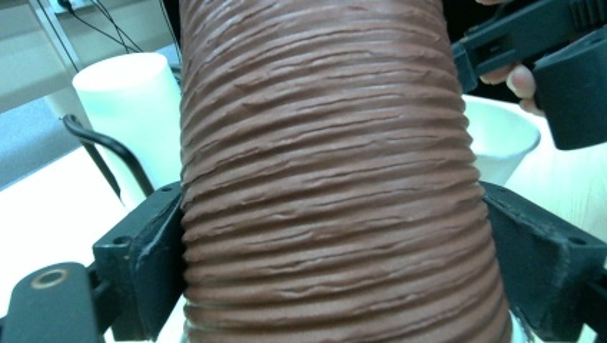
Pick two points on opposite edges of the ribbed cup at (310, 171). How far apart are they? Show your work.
Real size ~ 6.2 cm
Opposite edges: (183, 171), (476, 171)
Size in pixels = 476 - 183 = 293 px
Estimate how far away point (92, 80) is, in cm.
17.7
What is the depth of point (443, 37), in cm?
6.8
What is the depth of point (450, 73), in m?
0.067
